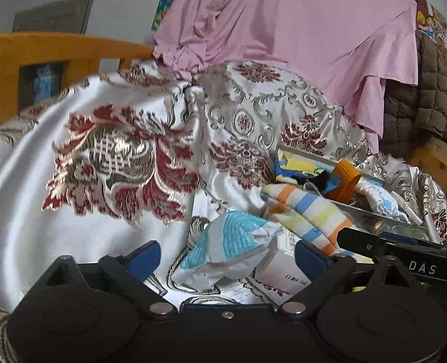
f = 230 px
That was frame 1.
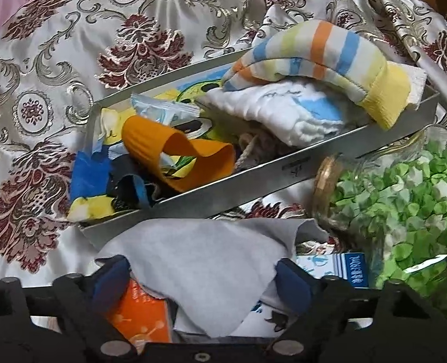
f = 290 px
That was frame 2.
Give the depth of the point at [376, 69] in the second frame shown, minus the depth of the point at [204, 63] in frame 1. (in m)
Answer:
-0.70 metres
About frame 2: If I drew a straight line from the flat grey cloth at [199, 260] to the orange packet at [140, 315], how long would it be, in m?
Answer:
0.04 metres
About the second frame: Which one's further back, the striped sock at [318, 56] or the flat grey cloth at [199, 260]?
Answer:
the striped sock
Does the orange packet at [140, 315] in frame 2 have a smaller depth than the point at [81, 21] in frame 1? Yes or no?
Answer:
yes
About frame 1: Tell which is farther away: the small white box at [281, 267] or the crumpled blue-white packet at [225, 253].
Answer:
the small white box
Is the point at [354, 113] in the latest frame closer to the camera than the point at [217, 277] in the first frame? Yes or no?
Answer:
no
